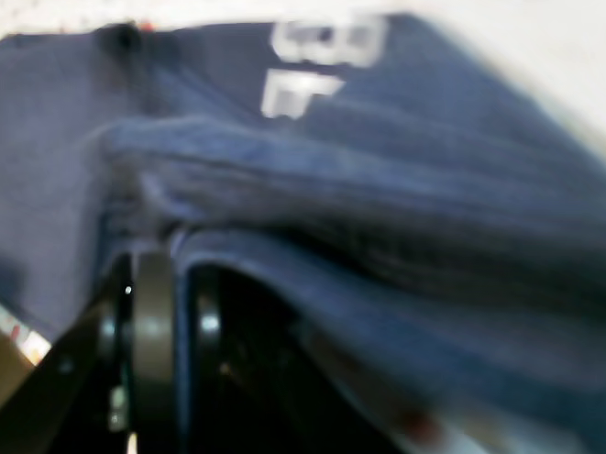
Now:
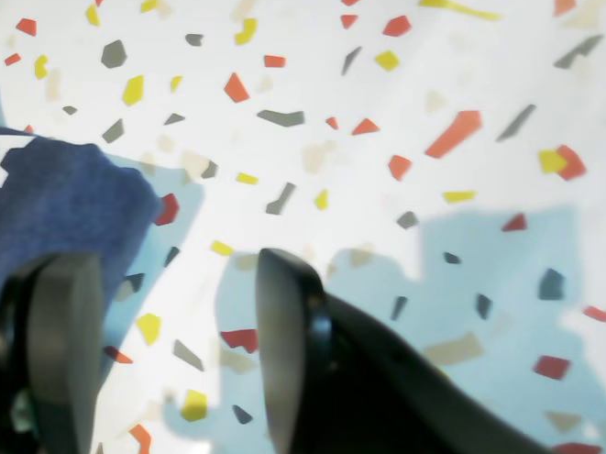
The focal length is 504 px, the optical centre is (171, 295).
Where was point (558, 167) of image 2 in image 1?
out of view
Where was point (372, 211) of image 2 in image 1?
out of view
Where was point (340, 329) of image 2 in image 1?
on the gripper
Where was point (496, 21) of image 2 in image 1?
out of view
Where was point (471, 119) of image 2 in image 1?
out of view
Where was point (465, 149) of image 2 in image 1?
out of view
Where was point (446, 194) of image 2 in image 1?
out of view
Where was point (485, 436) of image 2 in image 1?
on the gripper
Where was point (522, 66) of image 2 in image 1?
out of view
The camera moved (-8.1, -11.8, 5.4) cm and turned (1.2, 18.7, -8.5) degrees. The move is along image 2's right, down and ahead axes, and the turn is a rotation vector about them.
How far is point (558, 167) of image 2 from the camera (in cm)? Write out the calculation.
In image 1: out of view, so can't triangulate
Depth ≈ 16.9 cm
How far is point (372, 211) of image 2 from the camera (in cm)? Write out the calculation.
In image 1: out of view, so can't triangulate
Depth ≈ 18.5 cm
